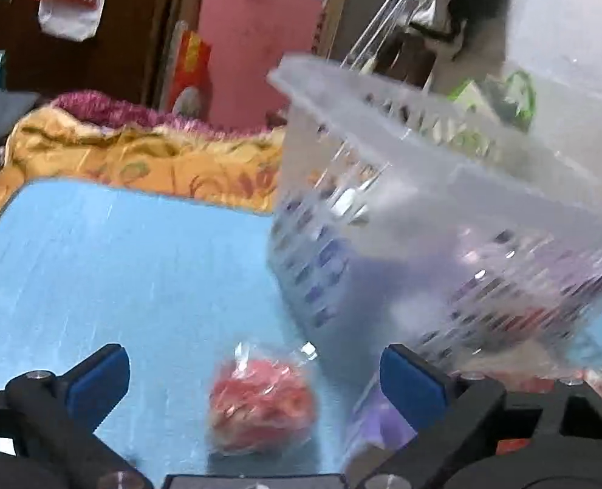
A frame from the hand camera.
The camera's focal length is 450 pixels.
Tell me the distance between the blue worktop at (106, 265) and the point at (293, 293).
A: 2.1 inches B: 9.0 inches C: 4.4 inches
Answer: C: 4.4 inches
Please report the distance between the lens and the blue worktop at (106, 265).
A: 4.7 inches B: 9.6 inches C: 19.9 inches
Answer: B: 9.6 inches
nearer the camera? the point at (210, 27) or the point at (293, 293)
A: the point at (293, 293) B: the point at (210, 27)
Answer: A: the point at (293, 293)
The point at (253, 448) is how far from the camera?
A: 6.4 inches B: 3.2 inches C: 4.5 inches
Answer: A: 6.4 inches
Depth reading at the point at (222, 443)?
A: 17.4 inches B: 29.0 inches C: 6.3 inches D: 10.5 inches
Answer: C: 6.3 inches
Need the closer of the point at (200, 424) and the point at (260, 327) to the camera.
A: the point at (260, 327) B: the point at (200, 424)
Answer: B: the point at (200, 424)
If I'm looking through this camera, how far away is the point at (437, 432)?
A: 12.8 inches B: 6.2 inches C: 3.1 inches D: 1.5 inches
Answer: C: 3.1 inches
